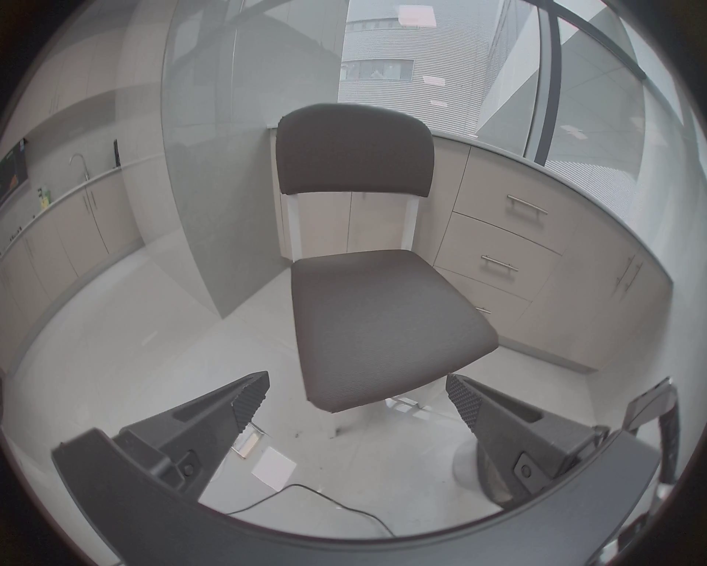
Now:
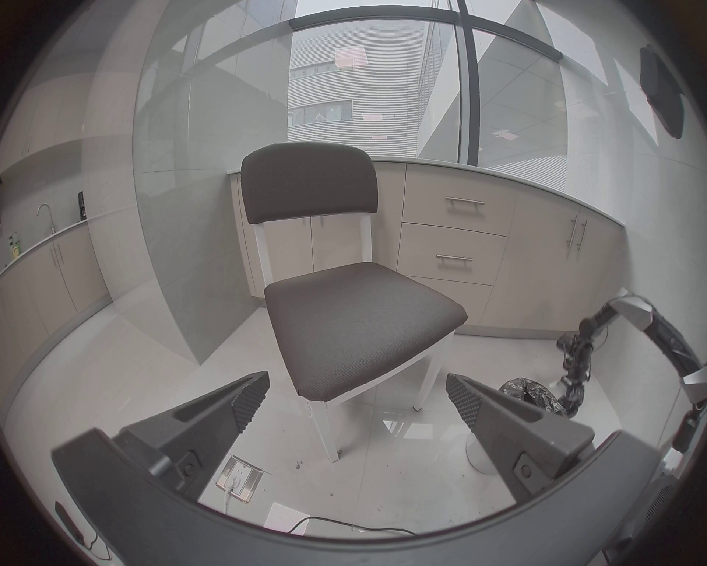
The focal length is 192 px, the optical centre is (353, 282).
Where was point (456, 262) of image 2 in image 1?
[500, 267]
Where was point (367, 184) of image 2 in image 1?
[422, 164]
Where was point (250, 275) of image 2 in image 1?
[283, 236]
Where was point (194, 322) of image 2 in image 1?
[221, 279]
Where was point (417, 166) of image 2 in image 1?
[481, 152]
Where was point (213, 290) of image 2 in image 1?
[242, 249]
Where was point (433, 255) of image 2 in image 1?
[477, 254]
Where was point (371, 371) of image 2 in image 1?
[384, 392]
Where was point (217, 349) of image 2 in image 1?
[240, 305]
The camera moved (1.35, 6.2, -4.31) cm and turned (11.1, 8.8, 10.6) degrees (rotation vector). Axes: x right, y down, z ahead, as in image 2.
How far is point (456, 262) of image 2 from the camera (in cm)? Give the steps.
In image 1: (500, 267)
Lens distortion: too large to triangulate
Estimated depth ≈ 73.1 cm
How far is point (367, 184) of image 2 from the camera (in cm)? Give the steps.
In image 1: (422, 164)
Lens distortion: too large to triangulate
Estimated depth ≈ 54.0 cm
